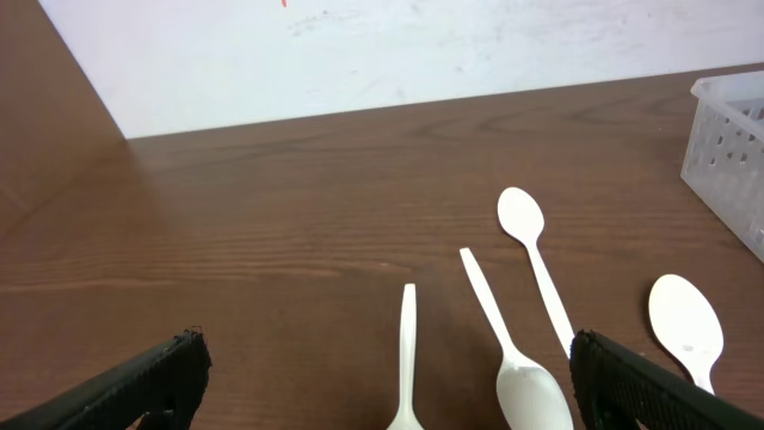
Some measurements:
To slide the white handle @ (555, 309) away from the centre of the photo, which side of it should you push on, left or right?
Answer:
left
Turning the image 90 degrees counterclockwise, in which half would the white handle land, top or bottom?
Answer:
top
